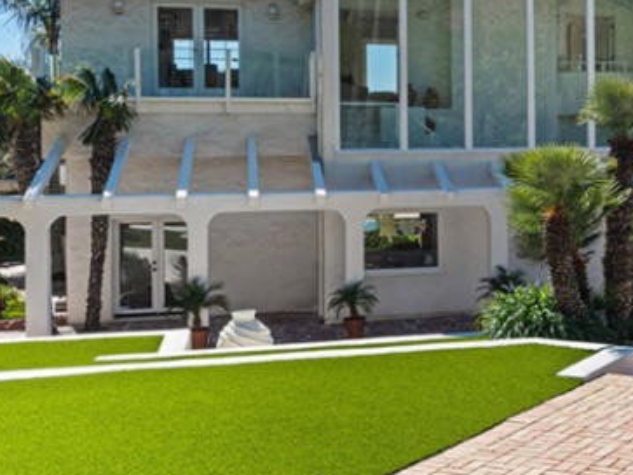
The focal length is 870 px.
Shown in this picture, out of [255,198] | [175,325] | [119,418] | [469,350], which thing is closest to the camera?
[119,418]

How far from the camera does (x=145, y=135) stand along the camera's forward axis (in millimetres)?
21074

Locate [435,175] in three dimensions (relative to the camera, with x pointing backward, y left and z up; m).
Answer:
(-19.33, -2.64, 1.37)

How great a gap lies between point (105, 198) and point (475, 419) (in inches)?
413

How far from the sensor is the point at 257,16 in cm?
2185

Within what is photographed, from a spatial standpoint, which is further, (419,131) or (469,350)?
(419,131)

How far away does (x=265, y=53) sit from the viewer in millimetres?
21412

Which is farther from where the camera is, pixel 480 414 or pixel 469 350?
pixel 469 350

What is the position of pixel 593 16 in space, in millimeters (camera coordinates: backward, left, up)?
(-19521, -6493, 5225)

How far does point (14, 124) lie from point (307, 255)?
392 inches

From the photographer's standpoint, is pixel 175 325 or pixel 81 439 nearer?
pixel 81 439

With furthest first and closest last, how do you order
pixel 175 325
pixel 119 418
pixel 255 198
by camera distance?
pixel 175 325 → pixel 255 198 → pixel 119 418

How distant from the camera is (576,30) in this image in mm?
19704

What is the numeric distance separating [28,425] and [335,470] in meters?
3.61

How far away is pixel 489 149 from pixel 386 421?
38.1ft

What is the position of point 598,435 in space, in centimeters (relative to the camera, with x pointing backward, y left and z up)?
(-868, -286, -204)

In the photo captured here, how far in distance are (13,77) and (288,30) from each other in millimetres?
6078

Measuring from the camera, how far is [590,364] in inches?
454

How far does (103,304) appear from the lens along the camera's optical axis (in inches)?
873

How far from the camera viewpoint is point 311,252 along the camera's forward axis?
74.0 feet

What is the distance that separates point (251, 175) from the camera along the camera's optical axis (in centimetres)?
1900

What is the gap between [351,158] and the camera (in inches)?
774

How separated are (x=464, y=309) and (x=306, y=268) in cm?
420
